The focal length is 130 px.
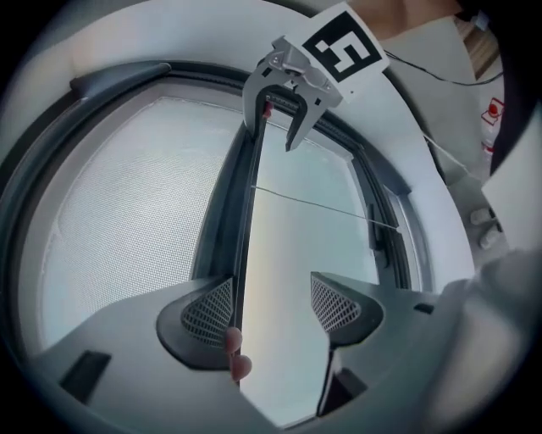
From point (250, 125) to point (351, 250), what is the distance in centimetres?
33.1

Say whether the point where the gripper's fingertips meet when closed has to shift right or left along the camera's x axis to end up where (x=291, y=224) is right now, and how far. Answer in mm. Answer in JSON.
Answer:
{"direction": "right", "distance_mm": 30}

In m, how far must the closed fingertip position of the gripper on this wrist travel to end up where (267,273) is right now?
0.082

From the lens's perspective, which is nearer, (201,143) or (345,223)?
(201,143)

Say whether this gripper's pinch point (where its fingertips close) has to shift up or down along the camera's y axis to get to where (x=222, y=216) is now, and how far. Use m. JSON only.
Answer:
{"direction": "up", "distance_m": 0.052}

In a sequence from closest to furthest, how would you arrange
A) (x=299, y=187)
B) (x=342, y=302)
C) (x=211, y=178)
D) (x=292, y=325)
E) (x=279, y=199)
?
1. (x=342, y=302)
2. (x=292, y=325)
3. (x=211, y=178)
4. (x=279, y=199)
5. (x=299, y=187)

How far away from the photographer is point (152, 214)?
150mm

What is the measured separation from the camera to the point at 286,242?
0.712 feet

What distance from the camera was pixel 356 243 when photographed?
0.291 meters

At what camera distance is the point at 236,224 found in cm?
13.0

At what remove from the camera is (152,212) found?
0.497ft

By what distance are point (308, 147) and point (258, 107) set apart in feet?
0.983

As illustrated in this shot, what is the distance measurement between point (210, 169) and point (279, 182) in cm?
14.1

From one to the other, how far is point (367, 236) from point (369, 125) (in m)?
0.465

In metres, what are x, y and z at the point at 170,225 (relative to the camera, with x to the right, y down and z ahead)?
(-0.145, 0.014, 0.157)

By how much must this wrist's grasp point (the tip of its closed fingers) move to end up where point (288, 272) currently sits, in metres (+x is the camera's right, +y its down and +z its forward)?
(0.020, 0.039, 0.085)

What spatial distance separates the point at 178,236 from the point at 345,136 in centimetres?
58.0

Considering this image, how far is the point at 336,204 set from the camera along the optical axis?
1.051 ft

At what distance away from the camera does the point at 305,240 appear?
23.4 cm

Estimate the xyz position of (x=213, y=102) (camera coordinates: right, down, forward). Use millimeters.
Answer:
(-183, -358, 310)

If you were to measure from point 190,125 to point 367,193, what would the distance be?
0.561m

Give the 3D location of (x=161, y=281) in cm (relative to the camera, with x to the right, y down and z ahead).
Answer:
(-14.1, 8.6, 12.3)

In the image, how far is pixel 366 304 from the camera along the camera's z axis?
60mm

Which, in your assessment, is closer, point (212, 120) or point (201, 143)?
point (201, 143)

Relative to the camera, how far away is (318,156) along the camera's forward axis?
1.297ft

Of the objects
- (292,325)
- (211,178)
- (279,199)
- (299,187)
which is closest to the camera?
(292,325)

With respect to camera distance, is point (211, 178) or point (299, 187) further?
point (299, 187)
